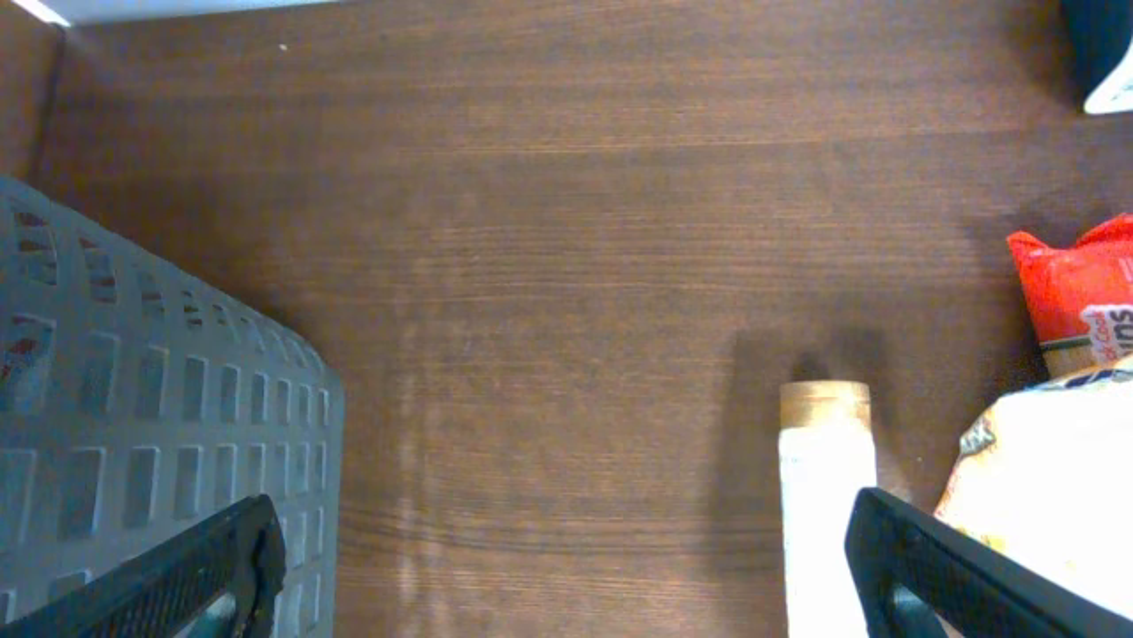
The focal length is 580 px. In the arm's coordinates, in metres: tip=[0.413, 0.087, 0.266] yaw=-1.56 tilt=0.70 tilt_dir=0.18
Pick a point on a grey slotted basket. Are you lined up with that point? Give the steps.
Grey slotted basket: at (170, 397)
Going straight down, the gripper lands at: (628, 474)
Error right in the picture ≈ -0.166 m
Error up in the picture ≈ 0.030 m
Picture right, in the arm's axes = (cos(yaw), sin(yaw)) = (cos(-1.56), sin(-1.56)) = (0.011, -1.000)
Picture up, in the arm's axes = (-sin(yaw), cos(yaw)) = (1.000, 0.011)
Move = error right × picture right + error up × picture up = -0.166 × (0.011, -1.000) + 0.030 × (1.000, 0.011) = (0.028, 0.166) m
New position = tip + move = (0.413, 0.087) + (0.028, 0.166) = (0.441, 0.253) m
Distance to move = √(0.028² + 0.166²) = 0.168 m
Lined up (within 0.02 m)? 0.168 ≥ 0.02, so no
